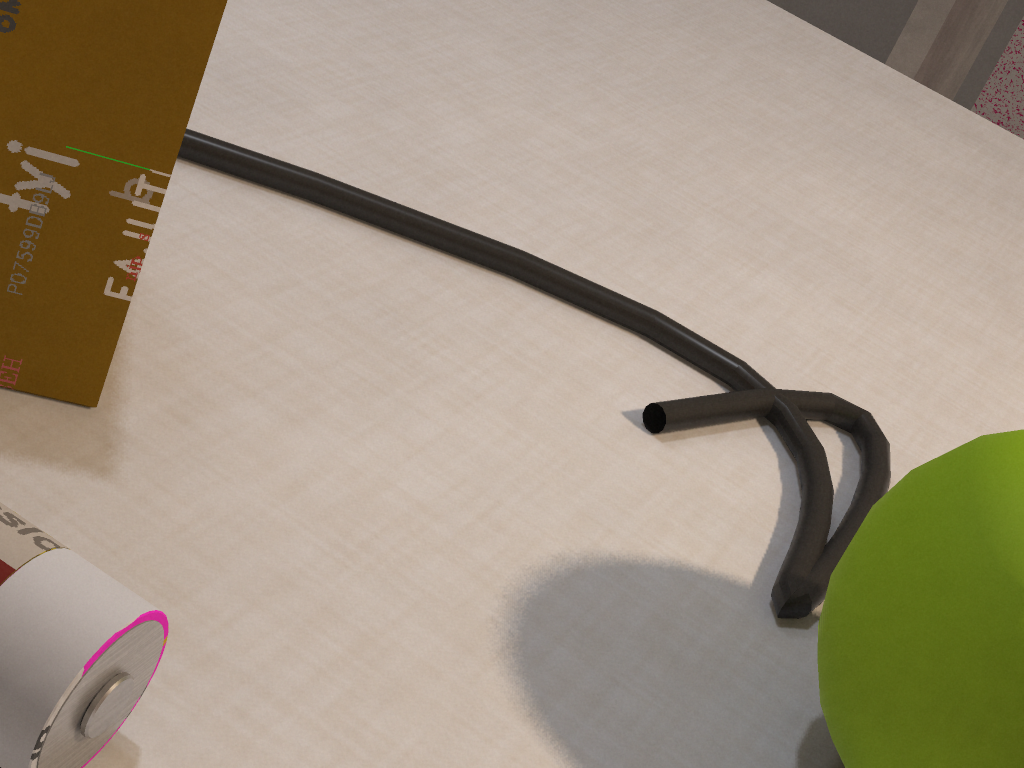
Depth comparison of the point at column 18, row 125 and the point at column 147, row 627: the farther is the point at column 18, row 125.
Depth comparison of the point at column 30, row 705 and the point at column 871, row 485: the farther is the point at column 871, row 485.
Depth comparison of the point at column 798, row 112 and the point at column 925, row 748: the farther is the point at column 798, row 112.
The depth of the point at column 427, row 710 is 25.3 cm.
